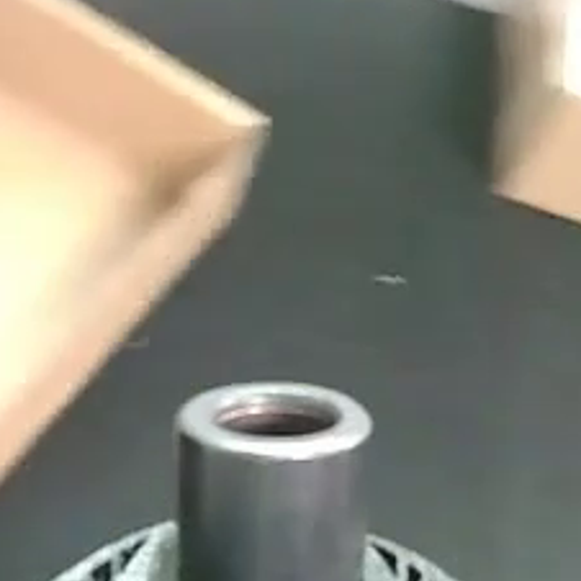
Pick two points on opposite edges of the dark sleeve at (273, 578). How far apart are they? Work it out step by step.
True size ≈ 1.9 cm
Opposite edges: (178, 578), (361, 578)
Size in the image = 361 − 178 = 183 px
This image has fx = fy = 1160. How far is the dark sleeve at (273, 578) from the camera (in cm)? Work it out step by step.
Distance from the camera = focal length × true size / size in the image = 1160 × 1.9 / 183 = 12.0 cm
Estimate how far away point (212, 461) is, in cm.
11.4
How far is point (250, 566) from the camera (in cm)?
11.6
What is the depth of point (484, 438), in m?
0.368
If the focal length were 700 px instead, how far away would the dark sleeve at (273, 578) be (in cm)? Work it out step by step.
Distance from the camera = focal length × true size / size in the image = 700 × 1.9 / 183 = 7.3 cm
